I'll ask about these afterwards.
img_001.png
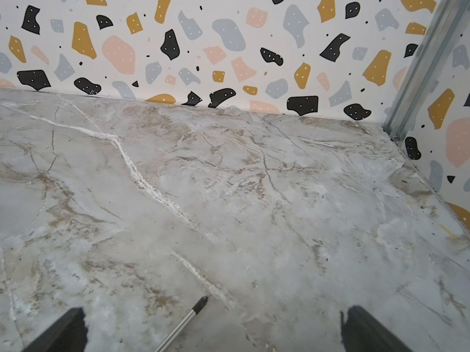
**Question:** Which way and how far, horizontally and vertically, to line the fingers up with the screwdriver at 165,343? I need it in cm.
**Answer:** 3.1 centimetres left and 9.2 centimetres down

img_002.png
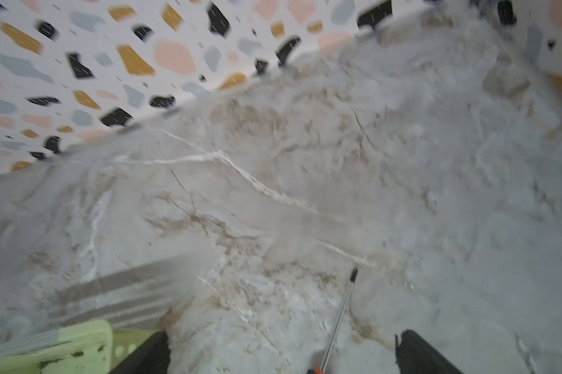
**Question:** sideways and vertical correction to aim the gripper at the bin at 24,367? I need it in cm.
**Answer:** 32.4 centimetres left and 21.6 centimetres down

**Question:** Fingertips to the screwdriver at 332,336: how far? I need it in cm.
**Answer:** 17.6 centimetres

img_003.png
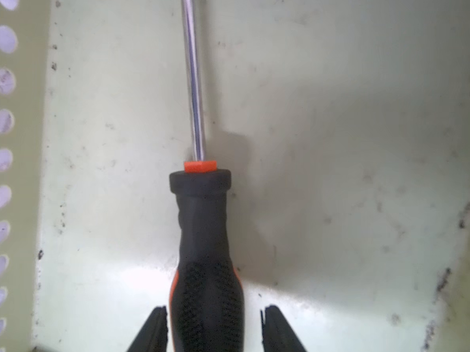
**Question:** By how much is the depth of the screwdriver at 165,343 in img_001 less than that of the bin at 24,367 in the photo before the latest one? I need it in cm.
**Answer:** 12.0 centimetres

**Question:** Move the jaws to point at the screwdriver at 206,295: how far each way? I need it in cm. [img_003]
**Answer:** 0.2 centimetres left and 0.6 centimetres up

